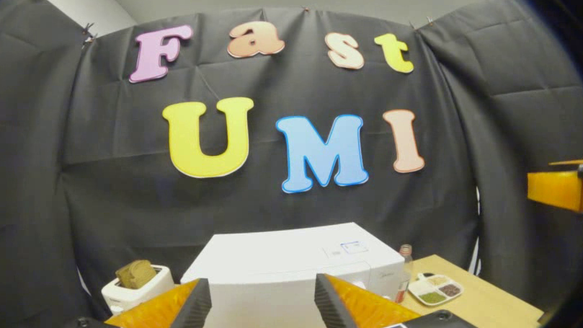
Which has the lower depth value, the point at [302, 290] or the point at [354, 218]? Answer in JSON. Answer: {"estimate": "point at [302, 290]"}
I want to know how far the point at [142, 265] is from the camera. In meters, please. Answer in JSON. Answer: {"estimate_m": 0.475}
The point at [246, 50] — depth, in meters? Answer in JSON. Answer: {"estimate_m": 0.918}
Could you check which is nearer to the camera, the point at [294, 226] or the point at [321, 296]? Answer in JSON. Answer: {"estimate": "point at [321, 296]"}
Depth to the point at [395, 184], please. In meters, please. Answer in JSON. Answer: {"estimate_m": 0.923}
